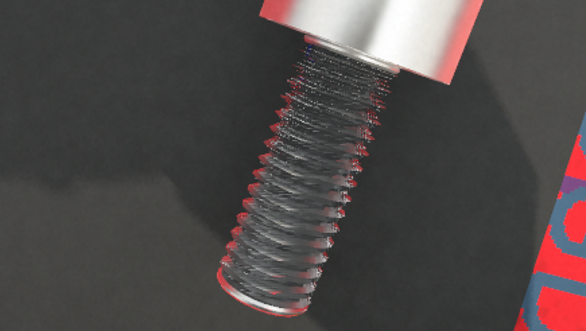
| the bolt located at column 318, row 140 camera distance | 72 millimetres |
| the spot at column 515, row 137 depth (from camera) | 89 millimetres |
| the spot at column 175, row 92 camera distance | 86 millimetres |
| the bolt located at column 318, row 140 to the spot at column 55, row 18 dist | 39 millimetres |
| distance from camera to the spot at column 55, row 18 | 84 millimetres |
